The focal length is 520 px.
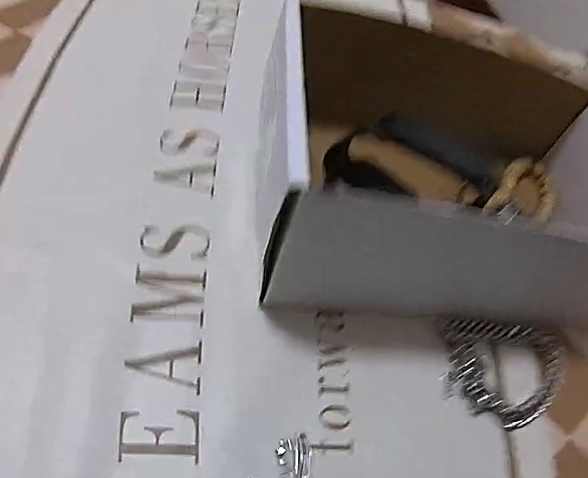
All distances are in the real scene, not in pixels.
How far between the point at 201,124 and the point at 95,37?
10.9 centimetres

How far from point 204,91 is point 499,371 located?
0.205 metres

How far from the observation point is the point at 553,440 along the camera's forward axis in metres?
0.191

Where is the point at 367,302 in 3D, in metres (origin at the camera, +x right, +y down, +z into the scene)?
(0.029, 0.025, 0.200)

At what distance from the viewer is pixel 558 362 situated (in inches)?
8.50

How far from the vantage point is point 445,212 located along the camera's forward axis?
0.497 ft

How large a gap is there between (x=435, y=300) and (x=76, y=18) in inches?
11.15

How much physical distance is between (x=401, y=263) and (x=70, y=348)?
0.403 feet

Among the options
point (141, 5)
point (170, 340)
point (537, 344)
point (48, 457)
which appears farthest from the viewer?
point (141, 5)

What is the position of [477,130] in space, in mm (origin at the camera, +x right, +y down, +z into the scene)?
(102, -66, 278)

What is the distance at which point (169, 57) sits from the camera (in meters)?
0.284

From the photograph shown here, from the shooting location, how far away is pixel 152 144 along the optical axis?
24.0 centimetres

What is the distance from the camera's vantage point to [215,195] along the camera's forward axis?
0.228m

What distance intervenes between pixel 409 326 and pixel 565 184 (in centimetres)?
14.7

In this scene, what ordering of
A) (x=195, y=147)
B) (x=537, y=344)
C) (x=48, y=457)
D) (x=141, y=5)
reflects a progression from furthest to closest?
(x=141, y=5), (x=195, y=147), (x=537, y=344), (x=48, y=457)

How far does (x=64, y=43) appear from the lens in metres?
0.279

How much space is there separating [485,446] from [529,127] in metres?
0.185

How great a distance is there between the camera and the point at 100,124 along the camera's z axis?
242mm

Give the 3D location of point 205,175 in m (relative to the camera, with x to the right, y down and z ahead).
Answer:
(-0.040, -0.030, 0.234)

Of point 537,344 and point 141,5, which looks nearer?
point 537,344

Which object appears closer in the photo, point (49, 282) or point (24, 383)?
point (24, 383)

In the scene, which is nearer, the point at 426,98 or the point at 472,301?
the point at 472,301

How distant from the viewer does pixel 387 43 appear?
0.233 metres
